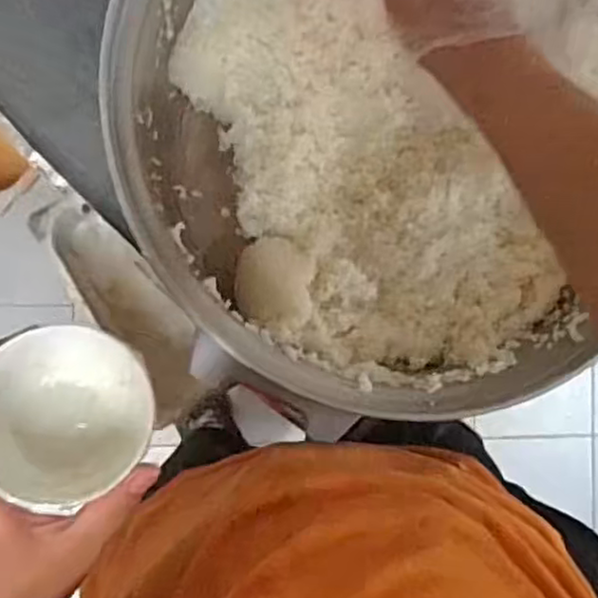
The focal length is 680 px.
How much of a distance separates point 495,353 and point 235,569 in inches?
11.50

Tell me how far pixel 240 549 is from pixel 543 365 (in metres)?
0.286

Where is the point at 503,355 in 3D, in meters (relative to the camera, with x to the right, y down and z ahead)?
(0.168, 0.047, 0.558)

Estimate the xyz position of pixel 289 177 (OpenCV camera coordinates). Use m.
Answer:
(-0.008, -0.114, 0.636)

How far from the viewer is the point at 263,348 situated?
1.685 feet

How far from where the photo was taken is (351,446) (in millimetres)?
516

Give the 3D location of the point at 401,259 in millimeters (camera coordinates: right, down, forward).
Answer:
(96, -36, 636)

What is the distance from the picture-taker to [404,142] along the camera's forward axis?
64.3 cm

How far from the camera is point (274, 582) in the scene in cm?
36.1

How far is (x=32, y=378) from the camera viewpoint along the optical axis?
38.0 cm

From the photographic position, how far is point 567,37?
0.582 metres

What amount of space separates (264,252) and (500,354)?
22.9 centimetres

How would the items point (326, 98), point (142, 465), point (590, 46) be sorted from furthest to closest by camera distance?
point (326, 98), point (590, 46), point (142, 465)

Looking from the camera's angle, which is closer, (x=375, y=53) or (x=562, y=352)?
(x=562, y=352)

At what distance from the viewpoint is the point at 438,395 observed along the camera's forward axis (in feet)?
1.729

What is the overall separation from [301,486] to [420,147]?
1.134ft

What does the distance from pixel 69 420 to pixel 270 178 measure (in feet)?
1.106

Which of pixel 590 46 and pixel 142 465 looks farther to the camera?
pixel 590 46

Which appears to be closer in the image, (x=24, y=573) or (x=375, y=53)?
(x=24, y=573)

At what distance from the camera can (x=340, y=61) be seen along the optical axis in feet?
2.102

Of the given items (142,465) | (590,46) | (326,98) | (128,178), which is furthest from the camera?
(326,98)

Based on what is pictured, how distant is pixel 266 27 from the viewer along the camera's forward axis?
2.027ft

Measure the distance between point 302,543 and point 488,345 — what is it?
0.267 meters
